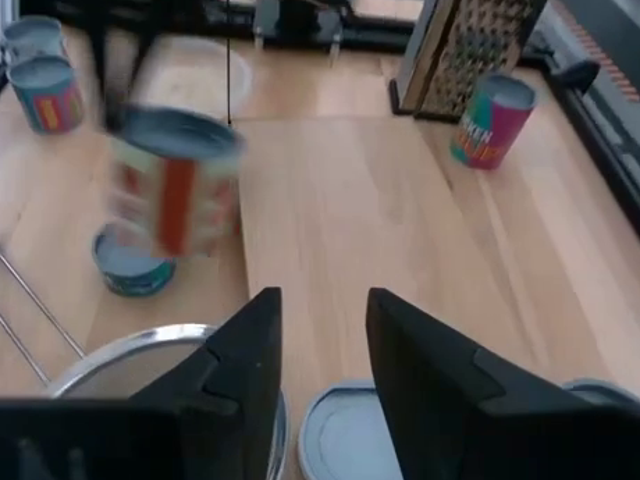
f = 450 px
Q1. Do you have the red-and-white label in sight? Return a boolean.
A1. True

